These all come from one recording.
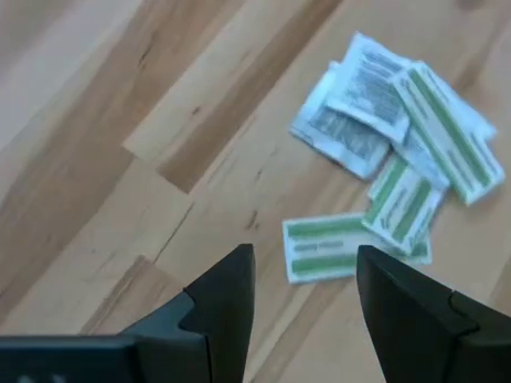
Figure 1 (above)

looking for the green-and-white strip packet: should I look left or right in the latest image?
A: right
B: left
A
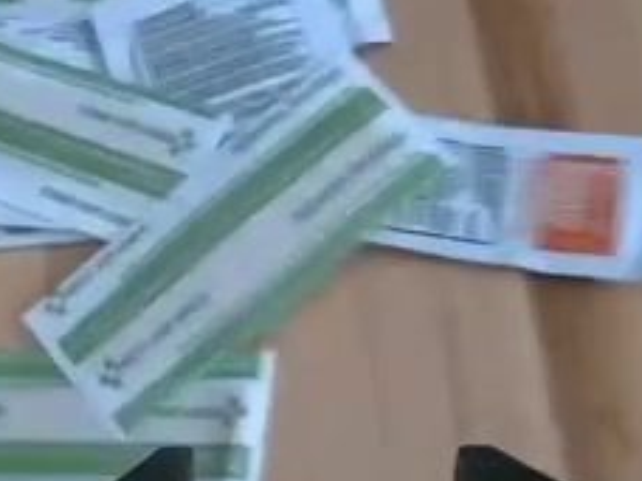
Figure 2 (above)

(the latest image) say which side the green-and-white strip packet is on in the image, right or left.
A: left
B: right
A
